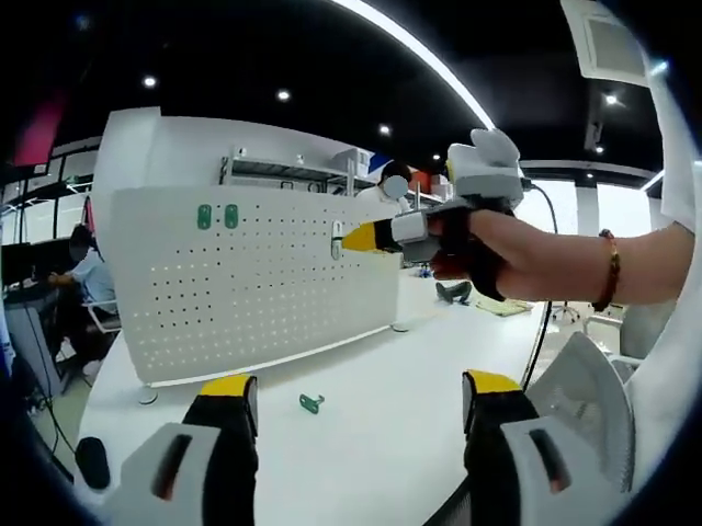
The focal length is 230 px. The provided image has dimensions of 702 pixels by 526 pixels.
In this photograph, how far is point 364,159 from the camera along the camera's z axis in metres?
3.048

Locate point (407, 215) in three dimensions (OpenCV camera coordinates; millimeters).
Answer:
(42, -44, 185)

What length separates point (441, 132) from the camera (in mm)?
3521

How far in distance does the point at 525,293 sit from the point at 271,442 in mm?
352

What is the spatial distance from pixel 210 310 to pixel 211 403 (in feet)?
1.184

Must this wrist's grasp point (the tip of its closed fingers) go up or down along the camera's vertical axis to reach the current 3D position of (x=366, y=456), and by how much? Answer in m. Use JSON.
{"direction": "down", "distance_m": 0.198}

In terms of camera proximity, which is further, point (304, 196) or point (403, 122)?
point (403, 122)

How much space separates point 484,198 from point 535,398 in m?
0.358

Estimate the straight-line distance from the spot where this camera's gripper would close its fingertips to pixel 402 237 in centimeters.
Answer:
10.9

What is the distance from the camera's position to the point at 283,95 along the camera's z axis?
2.005m

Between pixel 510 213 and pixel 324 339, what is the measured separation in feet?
1.589

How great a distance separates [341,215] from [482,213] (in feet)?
1.325

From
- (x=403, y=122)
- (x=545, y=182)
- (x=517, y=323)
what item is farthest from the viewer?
(x=545, y=182)

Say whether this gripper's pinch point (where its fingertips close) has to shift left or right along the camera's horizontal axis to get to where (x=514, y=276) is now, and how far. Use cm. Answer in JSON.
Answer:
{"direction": "right", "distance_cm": 13.0}

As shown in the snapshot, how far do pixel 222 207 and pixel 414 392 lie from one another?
19.07 inches

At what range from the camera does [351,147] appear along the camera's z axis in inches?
140.12

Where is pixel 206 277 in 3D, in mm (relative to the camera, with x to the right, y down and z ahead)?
(-268, 17, 355)

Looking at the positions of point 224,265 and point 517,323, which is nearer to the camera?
point 224,265

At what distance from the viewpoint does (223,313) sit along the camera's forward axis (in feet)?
1.247

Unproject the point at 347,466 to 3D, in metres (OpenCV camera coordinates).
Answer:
(-0.011, 0.251, 0.214)

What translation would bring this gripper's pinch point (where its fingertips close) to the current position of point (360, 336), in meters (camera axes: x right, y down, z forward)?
(0.014, 0.141, 0.503)

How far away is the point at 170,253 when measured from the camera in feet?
0.996

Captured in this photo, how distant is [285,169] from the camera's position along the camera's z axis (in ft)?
7.991

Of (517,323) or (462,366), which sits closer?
(462,366)

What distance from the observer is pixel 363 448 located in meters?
0.246

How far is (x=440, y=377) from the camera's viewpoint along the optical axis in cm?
41.9

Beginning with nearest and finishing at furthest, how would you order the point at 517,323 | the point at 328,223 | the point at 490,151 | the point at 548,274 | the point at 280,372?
the point at 548,274 < the point at 490,151 < the point at 280,372 < the point at 328,223 < the point at 517,323
